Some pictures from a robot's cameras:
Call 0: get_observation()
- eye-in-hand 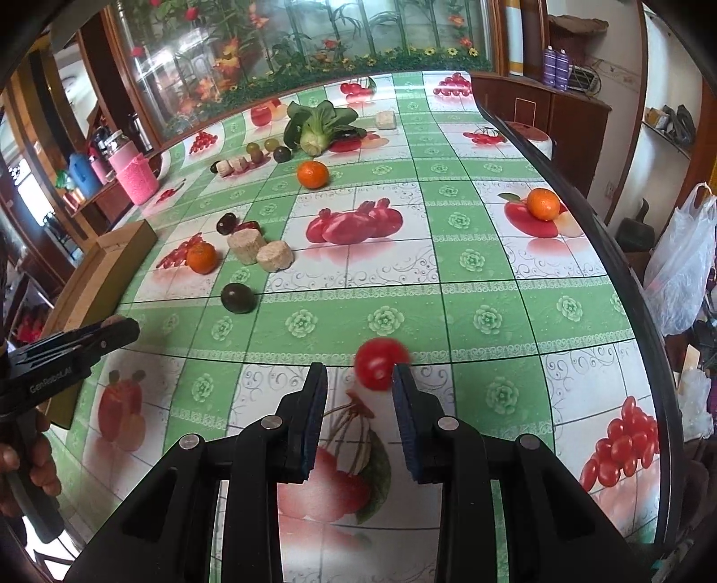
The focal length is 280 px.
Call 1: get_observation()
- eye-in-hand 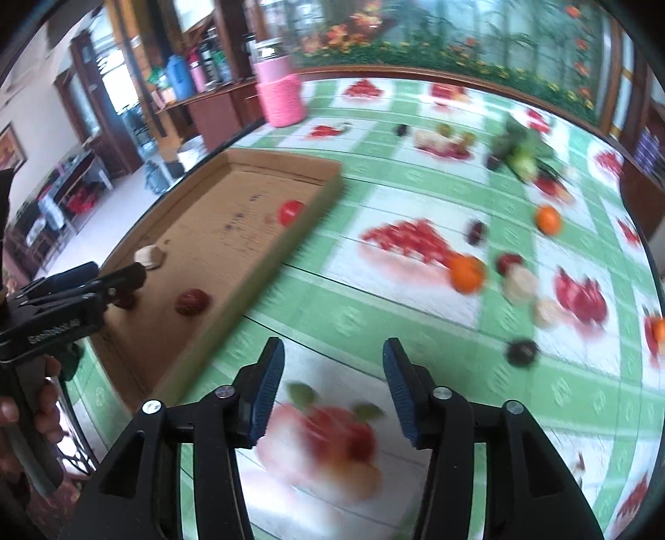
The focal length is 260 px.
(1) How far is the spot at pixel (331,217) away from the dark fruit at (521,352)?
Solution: 8.3 inches.
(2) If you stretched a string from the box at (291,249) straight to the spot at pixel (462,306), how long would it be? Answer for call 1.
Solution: 6.1 inches.
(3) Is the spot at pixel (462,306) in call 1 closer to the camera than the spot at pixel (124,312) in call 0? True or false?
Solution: True.
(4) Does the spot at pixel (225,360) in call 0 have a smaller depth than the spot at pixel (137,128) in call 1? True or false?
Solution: True.
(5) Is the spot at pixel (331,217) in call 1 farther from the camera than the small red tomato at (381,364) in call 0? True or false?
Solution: True.
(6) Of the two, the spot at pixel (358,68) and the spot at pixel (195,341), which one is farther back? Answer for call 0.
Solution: The spot at pixel (358,68).
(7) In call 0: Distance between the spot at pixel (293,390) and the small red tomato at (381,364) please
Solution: 2.4 inches.
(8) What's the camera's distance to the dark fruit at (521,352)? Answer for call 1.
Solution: 5.4 inches.
